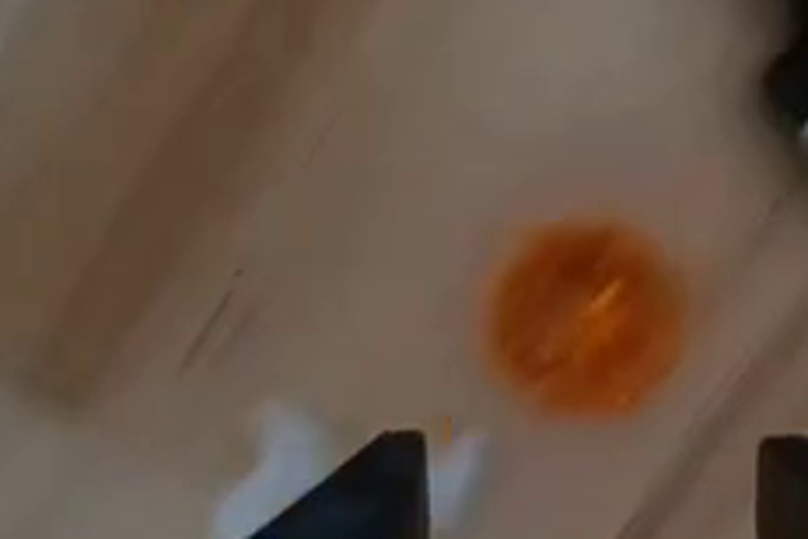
- camera depth of the orange trinket at (582, 316): 14 cm
